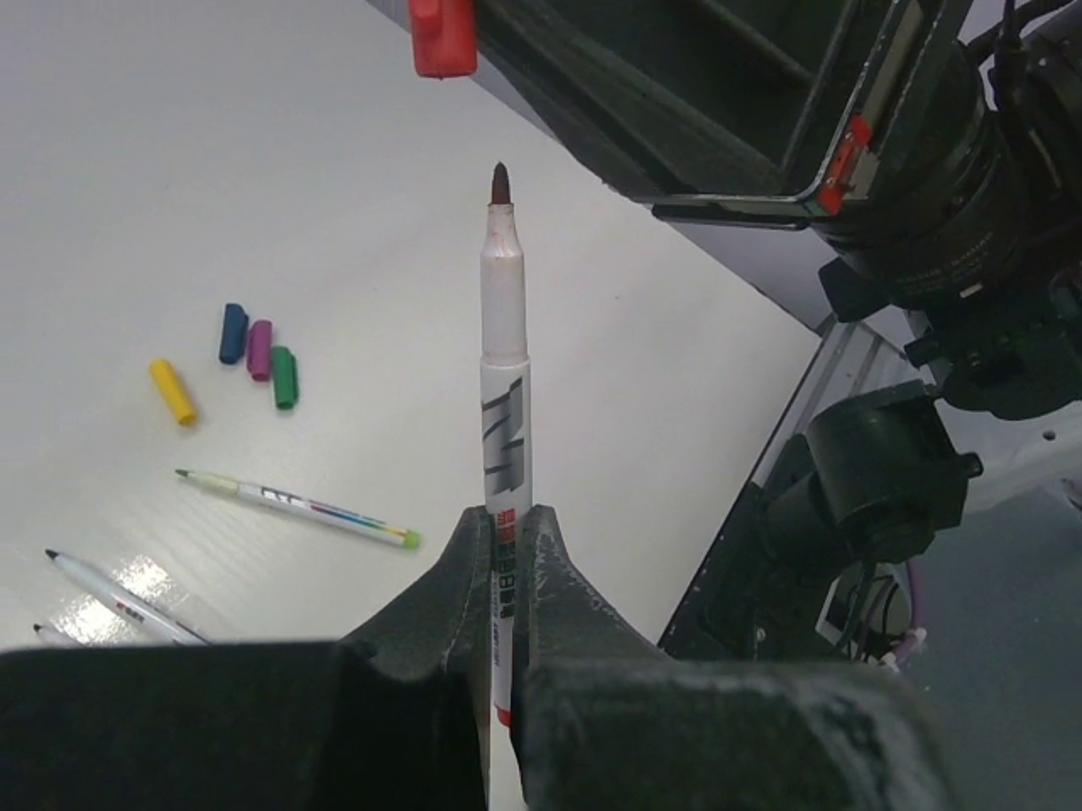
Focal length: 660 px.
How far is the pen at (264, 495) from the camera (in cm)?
35.4
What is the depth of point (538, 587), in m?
0.096
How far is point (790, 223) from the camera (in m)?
0.147
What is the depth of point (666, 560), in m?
0.428
